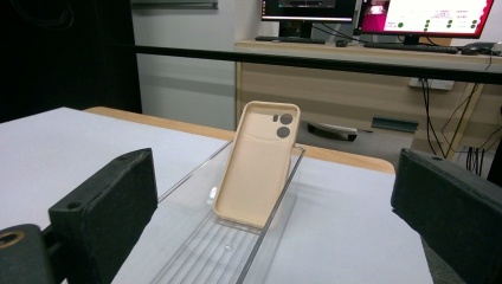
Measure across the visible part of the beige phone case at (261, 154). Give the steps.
Real size ≈ 16.7 cm
Edges: (240, 222), (278, 103)
Apparent size = √((278 − 240)² + (222 − 103)²) = 125 px
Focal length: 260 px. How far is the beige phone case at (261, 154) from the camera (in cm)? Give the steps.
Depth = focal length × real size / apparent size = 260 × 16.7 / 125 = 34.7 cm
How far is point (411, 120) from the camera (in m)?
1.308
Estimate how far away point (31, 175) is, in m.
0.379
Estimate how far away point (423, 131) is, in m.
1.306
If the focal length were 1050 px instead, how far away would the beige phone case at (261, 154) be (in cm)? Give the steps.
Depth = focal length × real size / apparent size = 1050 × 16.7 / 125 = 140.3 cm
